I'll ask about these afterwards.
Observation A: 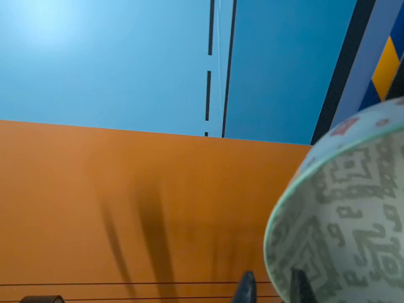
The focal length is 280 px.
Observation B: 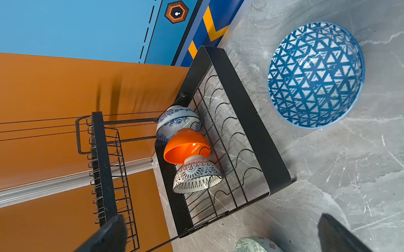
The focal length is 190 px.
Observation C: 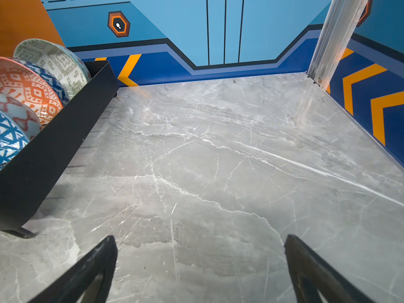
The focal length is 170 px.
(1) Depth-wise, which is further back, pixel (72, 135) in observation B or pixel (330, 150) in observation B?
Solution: pixel (72, 135) in observation B
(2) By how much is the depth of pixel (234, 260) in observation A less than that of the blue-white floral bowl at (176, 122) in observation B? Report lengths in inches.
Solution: 6.4 inches
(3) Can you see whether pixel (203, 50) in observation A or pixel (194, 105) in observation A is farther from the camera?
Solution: pixel (194, 105) in observation A
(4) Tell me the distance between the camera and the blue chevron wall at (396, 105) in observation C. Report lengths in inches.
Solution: about 10.7 inches
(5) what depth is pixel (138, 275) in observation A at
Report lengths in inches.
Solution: about 13.1 inches
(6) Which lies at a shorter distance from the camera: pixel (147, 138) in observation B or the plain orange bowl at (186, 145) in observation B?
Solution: the plain orange bowl at (186, 145) in observation B
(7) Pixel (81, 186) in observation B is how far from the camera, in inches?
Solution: about 33.8 inches
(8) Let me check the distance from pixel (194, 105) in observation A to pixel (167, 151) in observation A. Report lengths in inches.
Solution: about 1.7 inches
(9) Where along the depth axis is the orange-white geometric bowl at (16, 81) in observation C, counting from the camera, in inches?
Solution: about 9.9 inches
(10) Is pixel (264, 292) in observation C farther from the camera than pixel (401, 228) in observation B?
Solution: no
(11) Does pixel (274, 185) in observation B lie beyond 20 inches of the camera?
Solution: no
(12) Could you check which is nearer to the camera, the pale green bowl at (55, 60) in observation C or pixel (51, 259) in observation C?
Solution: pixel (51, 259) in observation C
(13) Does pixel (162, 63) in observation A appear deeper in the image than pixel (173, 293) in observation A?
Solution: no
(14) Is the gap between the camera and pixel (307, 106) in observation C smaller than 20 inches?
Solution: yes
